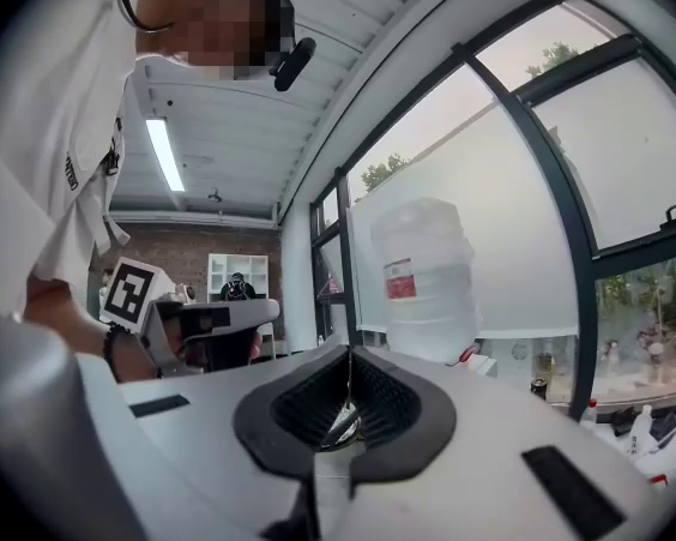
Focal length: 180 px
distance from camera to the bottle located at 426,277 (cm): 40.1
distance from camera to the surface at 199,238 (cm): 285.0
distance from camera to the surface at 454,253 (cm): 37.4
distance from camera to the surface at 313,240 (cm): 267.0
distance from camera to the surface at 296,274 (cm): 255.1
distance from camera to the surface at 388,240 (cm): 47.3
